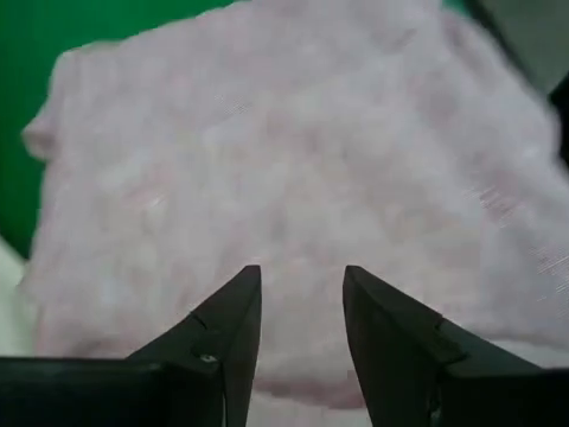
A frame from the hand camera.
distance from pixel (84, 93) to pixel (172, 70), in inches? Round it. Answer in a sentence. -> The direct distance between pixel (84, 93) and pixel (172, 70) works out to 2 in.
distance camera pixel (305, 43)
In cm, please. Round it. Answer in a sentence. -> Pixel (305, 43) has a depth from the camera of 21 cm.
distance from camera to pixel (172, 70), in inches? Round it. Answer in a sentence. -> Along the camera's viewing axis, pixel (172, 70) is 8 in out.
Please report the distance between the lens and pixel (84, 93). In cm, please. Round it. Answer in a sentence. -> Along the camera's viewing axis, pixel (84, 93) is 21 cm out.
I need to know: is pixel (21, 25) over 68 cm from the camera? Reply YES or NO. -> NO
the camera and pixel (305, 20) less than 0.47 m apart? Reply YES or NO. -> YES
